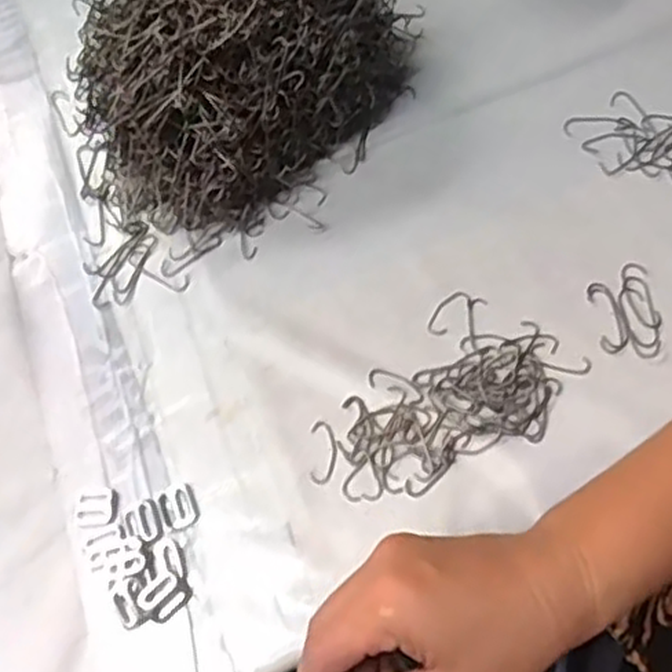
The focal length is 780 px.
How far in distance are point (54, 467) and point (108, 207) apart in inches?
6.46

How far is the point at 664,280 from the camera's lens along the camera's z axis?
17.70 inches

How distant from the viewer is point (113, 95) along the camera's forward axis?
446 mm

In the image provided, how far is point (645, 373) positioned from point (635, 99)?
192mm

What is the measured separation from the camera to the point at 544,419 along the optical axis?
427 millimetres

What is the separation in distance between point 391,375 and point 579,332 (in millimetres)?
110

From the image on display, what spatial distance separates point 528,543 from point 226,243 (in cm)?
25.2

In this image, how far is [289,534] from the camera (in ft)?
1.375

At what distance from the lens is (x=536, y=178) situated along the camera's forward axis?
1.587ft

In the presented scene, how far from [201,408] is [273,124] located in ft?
0.557

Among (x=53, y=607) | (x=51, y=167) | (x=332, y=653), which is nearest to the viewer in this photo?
(x=332, y=653)

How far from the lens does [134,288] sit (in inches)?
18.89

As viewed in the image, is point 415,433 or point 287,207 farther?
point 287,207

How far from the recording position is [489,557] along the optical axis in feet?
1.071

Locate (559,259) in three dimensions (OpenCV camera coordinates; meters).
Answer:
(0.135, -0.046, 0.461)

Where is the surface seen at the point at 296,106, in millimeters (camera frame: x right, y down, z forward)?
(-23, -138, 457)

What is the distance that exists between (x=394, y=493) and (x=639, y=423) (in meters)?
0.136

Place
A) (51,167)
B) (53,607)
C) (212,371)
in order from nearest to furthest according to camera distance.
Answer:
(53,607) → (212,371) → (51,167)

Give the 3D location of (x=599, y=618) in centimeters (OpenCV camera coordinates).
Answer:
(10.4, 11.0, 31.8)

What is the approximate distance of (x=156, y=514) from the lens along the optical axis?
42.7cm

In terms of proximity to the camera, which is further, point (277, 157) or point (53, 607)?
point (277, 157)

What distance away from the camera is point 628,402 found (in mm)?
426

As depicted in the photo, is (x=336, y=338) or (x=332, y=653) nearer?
(x=332, y=653)
